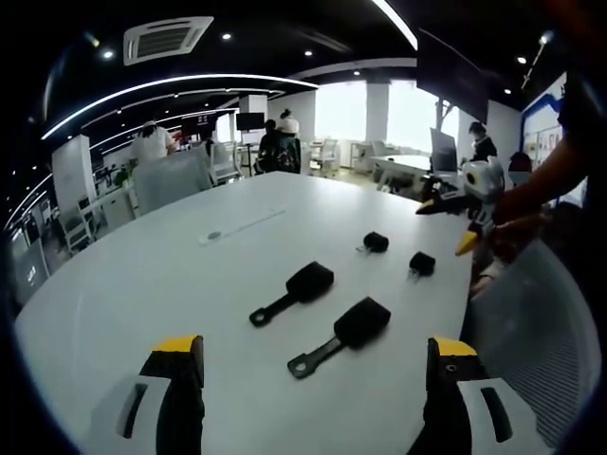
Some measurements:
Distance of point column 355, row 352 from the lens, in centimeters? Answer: 24.3 cm from the camera.
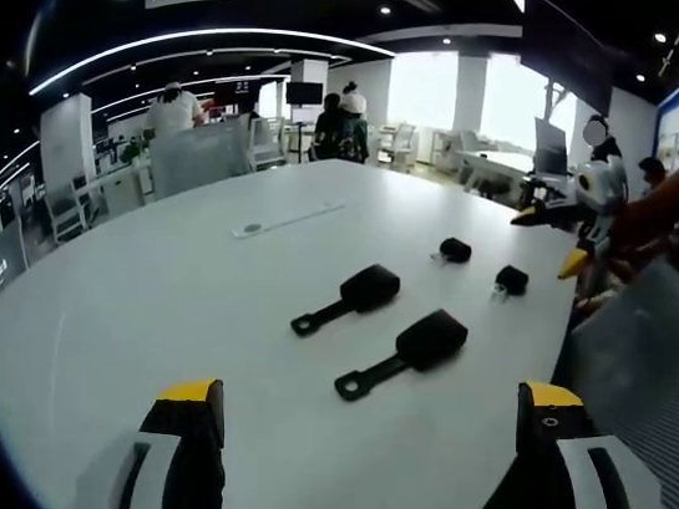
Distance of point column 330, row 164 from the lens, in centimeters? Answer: 113.3 cm from the camera.
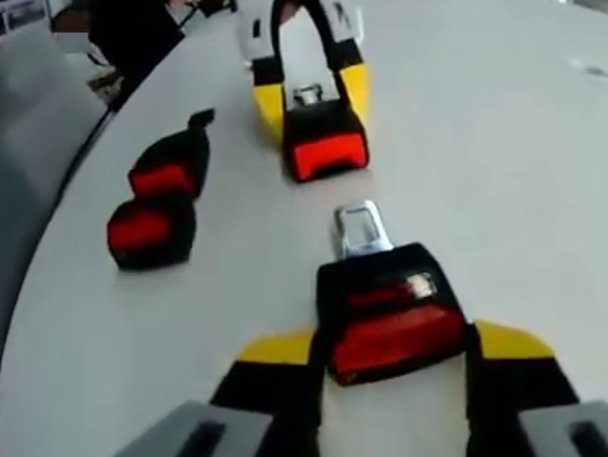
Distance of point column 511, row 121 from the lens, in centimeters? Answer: 22.6 cm from the camera.
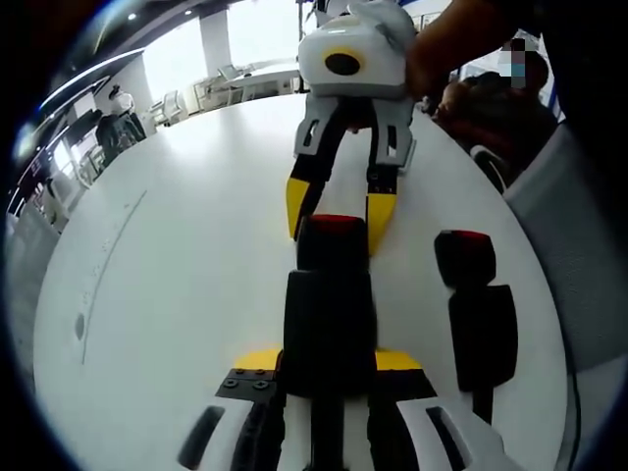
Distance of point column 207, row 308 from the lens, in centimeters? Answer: 14.1 cm from the camera.
